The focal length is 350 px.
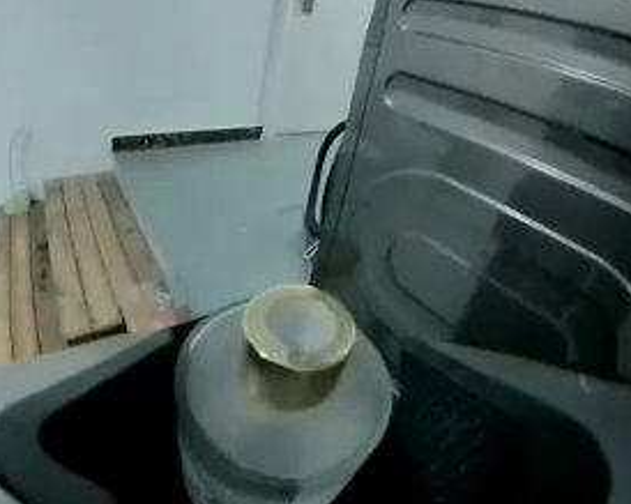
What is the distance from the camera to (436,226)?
41.1cm

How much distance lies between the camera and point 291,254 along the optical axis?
127.9cm

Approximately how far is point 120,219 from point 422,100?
1.323 metres

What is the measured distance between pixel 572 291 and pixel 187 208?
133.1cm

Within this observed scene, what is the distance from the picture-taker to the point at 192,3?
4.328 ft

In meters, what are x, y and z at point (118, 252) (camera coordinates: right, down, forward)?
(-0.720, 0.023, 1.173)

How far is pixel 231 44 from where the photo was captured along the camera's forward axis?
157.2 centimetres

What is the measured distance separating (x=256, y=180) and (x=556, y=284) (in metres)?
1.449

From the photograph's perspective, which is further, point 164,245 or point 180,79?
point 180,79

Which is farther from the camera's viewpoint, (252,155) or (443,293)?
(252,155)

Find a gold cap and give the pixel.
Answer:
(295, 334)

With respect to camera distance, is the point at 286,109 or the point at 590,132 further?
the point at 286,109

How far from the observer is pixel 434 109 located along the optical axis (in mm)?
362

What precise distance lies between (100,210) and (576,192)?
1.560 m

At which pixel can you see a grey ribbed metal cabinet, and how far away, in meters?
(604, 166), 0.257 meters

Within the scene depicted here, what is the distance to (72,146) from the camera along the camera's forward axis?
1399 mm

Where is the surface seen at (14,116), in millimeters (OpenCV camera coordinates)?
(-1346, -542, 1142)

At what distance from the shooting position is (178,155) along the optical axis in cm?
167.4

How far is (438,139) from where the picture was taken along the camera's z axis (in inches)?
14.61
